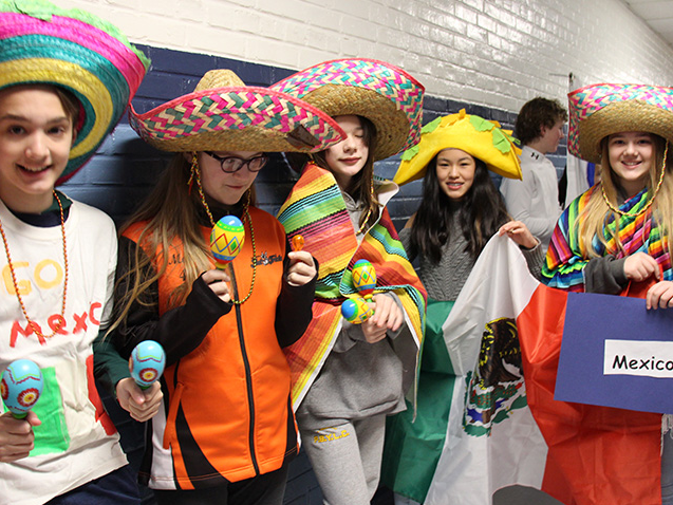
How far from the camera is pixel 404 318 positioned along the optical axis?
83.6 inches

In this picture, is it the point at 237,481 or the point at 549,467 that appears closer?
the point at 237,481

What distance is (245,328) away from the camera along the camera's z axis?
1.67 m

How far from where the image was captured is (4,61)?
4.04 feet

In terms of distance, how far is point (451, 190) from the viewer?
257 cm

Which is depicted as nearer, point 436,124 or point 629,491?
point 629,491

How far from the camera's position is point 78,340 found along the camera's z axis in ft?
4.65

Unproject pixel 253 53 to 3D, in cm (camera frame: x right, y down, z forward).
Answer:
(-31, -73, 232)

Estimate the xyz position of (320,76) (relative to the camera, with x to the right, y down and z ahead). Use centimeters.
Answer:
(-5, -55, 197)

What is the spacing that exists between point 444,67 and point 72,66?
2566mm

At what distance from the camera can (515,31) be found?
4285 mm

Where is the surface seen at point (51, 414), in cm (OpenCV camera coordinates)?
(-60, 34, 135)

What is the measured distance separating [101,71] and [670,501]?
2.25 m

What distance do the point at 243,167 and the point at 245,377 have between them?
0.55m

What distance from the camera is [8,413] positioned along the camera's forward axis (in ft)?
3.86

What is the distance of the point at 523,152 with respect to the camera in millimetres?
3945

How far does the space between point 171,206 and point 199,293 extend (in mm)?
307

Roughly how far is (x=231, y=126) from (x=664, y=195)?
1.54m

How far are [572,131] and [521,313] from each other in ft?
2.54

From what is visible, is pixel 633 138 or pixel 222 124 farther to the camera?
pixel 633 138

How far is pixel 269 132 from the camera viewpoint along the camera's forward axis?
5.13 ft

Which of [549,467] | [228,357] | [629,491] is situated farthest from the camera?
[549,467]

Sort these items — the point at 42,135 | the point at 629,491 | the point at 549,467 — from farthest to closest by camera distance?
the point at 549,467
the point at 629,491
the point at 42,135
